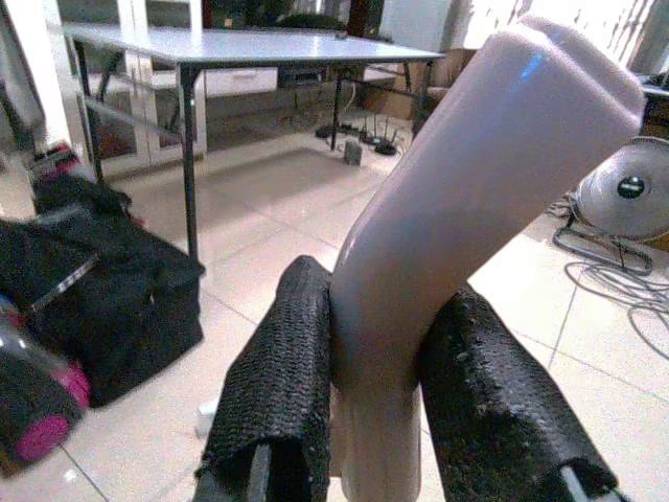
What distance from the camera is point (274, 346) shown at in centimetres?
6.4

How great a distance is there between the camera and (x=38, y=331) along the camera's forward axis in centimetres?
80.3

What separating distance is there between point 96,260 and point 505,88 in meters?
0.981

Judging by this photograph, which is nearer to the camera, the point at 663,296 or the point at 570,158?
the point at 570,158

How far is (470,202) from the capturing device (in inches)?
2.54

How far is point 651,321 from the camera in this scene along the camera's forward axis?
139.5cm

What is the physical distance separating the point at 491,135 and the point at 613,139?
19 millimetres

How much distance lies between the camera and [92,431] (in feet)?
2.882

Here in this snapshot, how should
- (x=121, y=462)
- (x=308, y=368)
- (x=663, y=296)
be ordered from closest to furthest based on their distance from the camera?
(x=308, y=368), (x=121, y=462), (x=663, y=296)

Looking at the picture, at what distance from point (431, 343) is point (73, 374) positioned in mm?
974

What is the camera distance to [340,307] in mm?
78

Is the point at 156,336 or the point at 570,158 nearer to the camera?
the point at 570,158

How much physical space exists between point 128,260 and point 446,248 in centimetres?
100.0

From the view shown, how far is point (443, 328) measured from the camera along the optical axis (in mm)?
73

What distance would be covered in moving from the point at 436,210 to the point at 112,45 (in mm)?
1365

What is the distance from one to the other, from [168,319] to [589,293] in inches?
54.69

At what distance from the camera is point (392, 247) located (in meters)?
0.069

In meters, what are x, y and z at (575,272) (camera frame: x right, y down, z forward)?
(0.929, 0.095, 1.615)

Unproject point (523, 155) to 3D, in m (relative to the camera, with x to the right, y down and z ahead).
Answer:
(0.028, -0.014, 0.062)

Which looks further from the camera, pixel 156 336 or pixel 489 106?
pixel 156 336

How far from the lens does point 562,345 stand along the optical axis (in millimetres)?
1244

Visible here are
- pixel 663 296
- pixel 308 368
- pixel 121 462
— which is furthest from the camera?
pixel 663 296

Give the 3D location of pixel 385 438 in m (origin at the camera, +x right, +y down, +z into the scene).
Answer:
(0.012, 0.042, 0.093)
